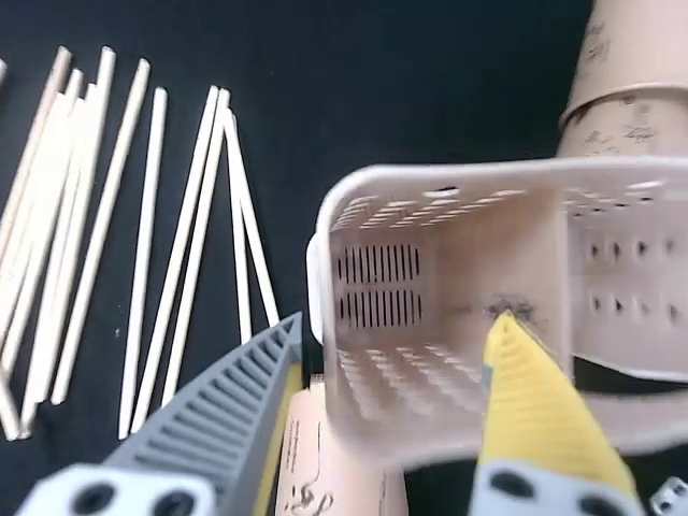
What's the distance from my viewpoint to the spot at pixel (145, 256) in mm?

272

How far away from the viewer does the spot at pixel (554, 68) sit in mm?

294

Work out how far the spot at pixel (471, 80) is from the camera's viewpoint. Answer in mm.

290

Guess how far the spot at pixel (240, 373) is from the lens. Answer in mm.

104

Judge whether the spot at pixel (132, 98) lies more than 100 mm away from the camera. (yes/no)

yes

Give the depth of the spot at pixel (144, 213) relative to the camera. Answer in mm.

273

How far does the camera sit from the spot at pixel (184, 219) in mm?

275

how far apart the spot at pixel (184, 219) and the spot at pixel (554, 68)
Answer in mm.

236

